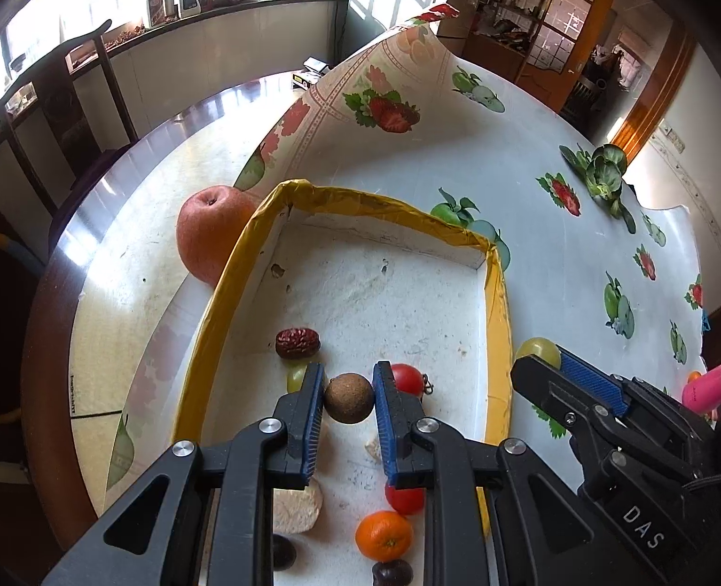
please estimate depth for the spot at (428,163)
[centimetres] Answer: 27.8 cm
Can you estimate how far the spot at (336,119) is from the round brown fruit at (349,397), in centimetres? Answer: 28.2 cm
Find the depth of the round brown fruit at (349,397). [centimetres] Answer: 9.5 cm
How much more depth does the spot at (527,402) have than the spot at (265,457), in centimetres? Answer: 14.0 cm
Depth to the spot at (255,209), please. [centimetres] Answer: 19.6 cm
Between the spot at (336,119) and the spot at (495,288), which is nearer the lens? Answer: the spot at (495,288)
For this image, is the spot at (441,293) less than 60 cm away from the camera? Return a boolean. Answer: true
